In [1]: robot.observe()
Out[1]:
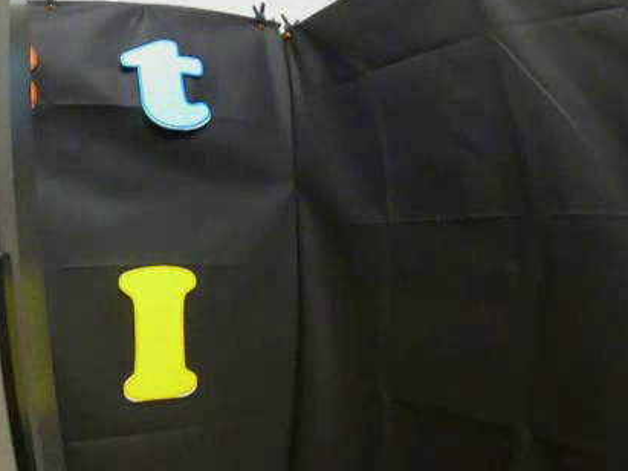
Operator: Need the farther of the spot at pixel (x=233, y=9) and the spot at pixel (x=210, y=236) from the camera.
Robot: the spot at pixel (x=233, y=9)
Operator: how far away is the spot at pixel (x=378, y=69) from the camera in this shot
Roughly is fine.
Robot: about 103 centimeters
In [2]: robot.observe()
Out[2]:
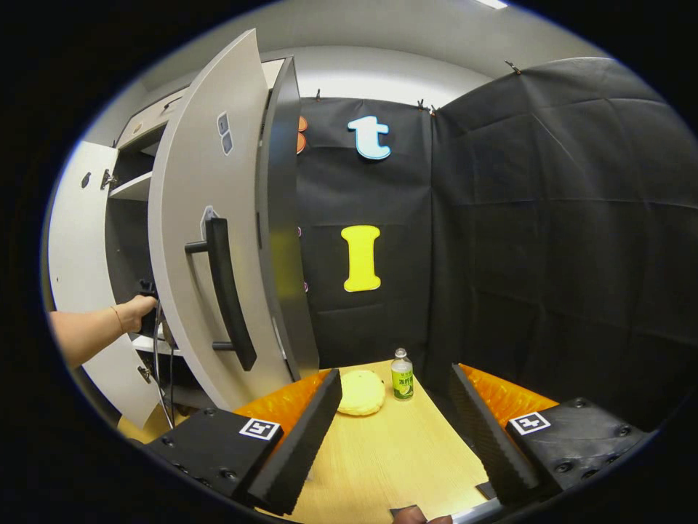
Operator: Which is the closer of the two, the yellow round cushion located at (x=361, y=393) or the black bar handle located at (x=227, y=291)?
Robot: the black bar handle
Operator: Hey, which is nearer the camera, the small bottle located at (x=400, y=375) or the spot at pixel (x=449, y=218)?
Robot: the small bottle located at (x=400, y=375)
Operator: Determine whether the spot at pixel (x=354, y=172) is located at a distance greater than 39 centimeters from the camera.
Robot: yep
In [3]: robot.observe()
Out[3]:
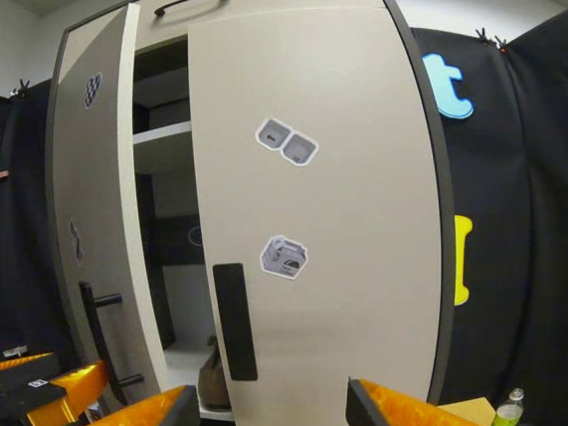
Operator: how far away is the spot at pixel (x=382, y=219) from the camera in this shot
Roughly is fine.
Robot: about 31 centimeters
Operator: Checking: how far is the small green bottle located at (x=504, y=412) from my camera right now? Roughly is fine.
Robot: about 44 centimeters
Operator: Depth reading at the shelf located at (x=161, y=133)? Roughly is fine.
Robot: about 39 centimeters
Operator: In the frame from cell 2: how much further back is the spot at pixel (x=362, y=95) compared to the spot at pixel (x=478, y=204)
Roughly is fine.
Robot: about 18 centimeters
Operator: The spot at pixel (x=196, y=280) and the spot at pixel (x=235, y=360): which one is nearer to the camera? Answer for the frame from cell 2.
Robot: the spot at pixel (x=196, y=280)
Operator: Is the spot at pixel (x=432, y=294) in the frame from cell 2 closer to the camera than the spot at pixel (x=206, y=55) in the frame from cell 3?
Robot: nope
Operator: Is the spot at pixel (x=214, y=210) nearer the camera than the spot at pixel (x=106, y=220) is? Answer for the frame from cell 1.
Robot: nope
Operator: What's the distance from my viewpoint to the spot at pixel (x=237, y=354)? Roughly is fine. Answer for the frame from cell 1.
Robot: about 109 centimeters
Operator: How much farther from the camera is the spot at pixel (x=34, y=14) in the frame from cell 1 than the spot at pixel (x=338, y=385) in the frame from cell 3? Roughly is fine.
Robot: 65 centimeters
